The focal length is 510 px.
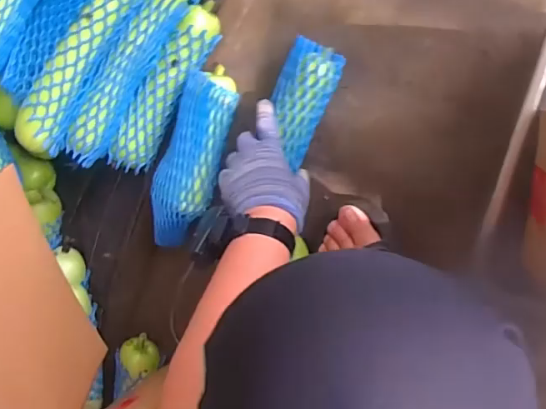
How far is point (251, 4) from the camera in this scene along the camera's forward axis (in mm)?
647

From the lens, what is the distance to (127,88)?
0.617 m

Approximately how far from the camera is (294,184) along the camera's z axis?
0.566 meters

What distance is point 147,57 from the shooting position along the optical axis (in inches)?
23.85

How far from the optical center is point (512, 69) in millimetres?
544

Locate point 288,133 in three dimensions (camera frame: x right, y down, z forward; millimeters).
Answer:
(16, -82, 597)

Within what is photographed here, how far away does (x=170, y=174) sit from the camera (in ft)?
2.078

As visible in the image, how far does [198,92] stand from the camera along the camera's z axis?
608 mm

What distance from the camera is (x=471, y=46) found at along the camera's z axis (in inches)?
22.05

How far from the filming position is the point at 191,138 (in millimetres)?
619

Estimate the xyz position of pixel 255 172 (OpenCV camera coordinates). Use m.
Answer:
(-0.019, -0.034, 0.559)
